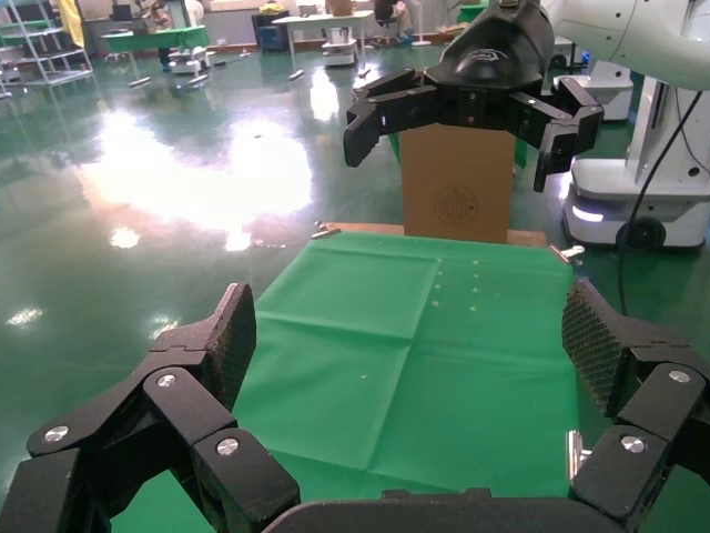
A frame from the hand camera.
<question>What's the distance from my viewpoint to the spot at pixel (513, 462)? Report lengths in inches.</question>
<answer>25.1 inches</answer>
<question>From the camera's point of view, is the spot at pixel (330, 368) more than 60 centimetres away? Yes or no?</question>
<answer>yes</answer>
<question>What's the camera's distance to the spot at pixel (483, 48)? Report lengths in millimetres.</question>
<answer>309 millimetres</answer>
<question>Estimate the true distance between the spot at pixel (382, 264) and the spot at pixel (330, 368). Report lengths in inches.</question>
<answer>12.9 inches</answer>
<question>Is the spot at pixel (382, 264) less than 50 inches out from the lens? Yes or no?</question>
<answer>yes</answer>
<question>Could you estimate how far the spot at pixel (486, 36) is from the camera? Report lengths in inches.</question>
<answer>12.4 inches</answer>
